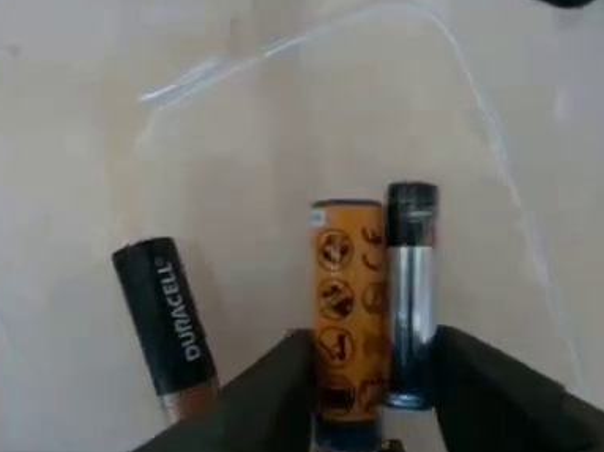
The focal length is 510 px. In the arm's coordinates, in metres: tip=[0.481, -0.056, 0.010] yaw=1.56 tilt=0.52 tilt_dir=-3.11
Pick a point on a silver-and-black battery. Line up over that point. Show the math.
Silver-and-black battery: pixel (410, 292)
Spot straight below the gripper: (378, 354)
Error right in the image ≈ 0.006 m
Error up in the image ≈ 0.012 m
Image right, in the arm's axes = (cos(yaw), sin(yaw)) = (cos(1.56), sin(1.56)) = (0.011, 1.000)
Image up, in the arm's axes = (-sin(yaw), cos(yaw)) = (-1.000, 0.011)
Move = error right * image right + error up * image up = 0.006 * (0.011, 1.000) + 0.012 * (-1.000, 0.011) = (-0.012, 0.006) m
Target = tip + move = (0.481, -0.056) + (-0.012, 0.006) = (0.469, -0.050) m
Length of the move = sqrt((-0.012)^2 + 0.006^2) = 0.013 m
Lined up before the move (within 0.02 m)? 0.013 < 0.02, so yes
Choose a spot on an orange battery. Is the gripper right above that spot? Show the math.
Orange battery: pixel (344, 325)
Spot straight below the gripper: (378, 354)
Error right in the image ≈ -0.007 m
Error up in the image ≈ 0.005 m
Image right, in the arm's axes = (cos(yaw), sin(yaw)) = (cos(1.56), sin(1.56)) = (0.011, 1.000)
Image up, in the arm's axes = (-sin(yaw), cos(yaw)) = (-1.000, 0.011)
Move = error right * image right + error up * image up = -0.007 * (0.011, 1.000) + 0.005 * (-1.000, 0.011) = (-0.005, -0.007) m
Target = tip + move = (0.481, -0.056) + (-0.005, -0.007) = (0.476, -0.063) m
Length of the move = sqrt((-0.005)^2 + (-0.007)^2) = 0.009 m
Lined up (within 0.02 m)? 0.009 < 0.02, so yes
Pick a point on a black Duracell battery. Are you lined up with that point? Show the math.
Black Duracell battery: pixel (169, 326)
Spot straight below the gripper: (378, 354)
Error right in the image ≈ -0.044 m
Error up in the image ≈ 0.006 m
Image right, in the arm's axes = (cos(yaw), sin(yaw)) = (cos(1.56), sin(1.56)) = (0.011, 1.000)
Image up, in the arm's axes = (-sin(yaw), cos(yaw)) = (-1.000, 0.011)
Move = error right * image right + error up * image up = -0.044 * (0.011, 1.000) + 0.006 * (-1.000, 0.011) = (-0.006, -0.044) m
Target = tip + move = (0.481, -0.056) + (-0.006, -0.044) = (0.475, -0.100) m
Length of the move = sqrt((-0.006)^2 + (-0.044)^2) = 0.044 m
Lined up (within 0.02 m)? 0.044 >= 0.02, so no
